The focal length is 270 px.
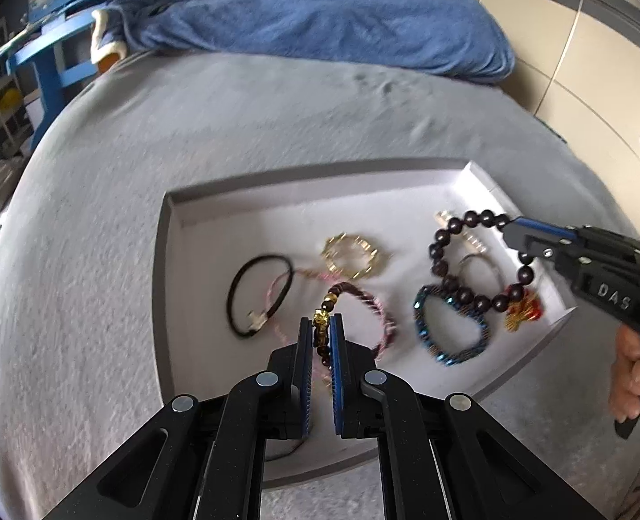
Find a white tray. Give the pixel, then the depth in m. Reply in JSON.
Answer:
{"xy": [304, 205], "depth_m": 0.225}

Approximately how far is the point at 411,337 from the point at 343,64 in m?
0.688

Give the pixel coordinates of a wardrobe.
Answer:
[589, 53]

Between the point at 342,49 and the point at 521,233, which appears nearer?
the point at 521,233

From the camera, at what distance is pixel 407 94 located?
1.497ft

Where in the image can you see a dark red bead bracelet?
(366, 298)

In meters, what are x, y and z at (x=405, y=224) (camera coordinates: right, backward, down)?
(0.073, -0.227, -0.031)

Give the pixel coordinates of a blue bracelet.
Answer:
(451, 329)

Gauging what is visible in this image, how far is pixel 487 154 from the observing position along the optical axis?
359 millimetres

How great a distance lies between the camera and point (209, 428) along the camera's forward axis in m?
0.064

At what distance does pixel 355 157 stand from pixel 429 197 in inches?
3.72

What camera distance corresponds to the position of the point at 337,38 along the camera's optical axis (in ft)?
1.932

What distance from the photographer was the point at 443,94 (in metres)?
0.523

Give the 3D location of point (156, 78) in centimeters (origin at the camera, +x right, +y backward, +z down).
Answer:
(-34.7, -40.9, -38.5)

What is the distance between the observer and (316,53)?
0.611 m

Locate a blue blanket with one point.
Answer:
(322,18)

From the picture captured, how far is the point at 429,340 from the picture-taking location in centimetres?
16.4

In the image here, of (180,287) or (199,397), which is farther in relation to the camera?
(180,287)

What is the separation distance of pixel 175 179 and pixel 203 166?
0.033m

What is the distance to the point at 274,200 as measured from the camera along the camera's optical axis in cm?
21.3

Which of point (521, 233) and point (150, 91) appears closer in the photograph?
point (521, 233)

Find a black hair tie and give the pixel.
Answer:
[242, 294]
